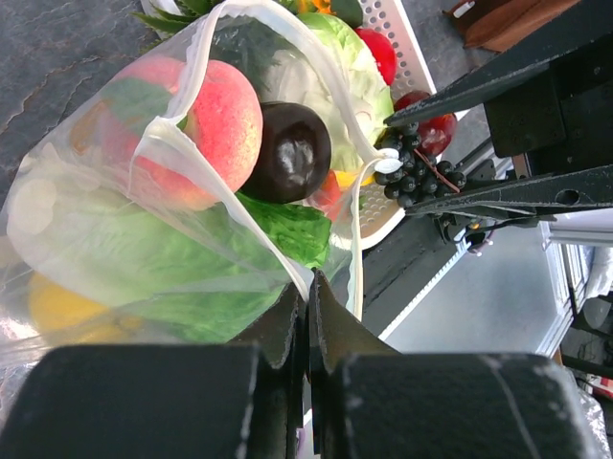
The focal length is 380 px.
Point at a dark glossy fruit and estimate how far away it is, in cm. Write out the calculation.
Position in the image: (292, 166)
Opposite edges: (279, 203), (302, 105)
Apparent span = sqrt((302 - 279)^2 + (203 - 105)^2) = 101 px
Real span ≈ 6.0 cm
Depth = focal length * real span / apparent span = 380 * 6.0 / 101 = 22.6 cm
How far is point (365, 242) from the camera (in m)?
0.382
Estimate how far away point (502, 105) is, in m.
0.234
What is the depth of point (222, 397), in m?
0.031
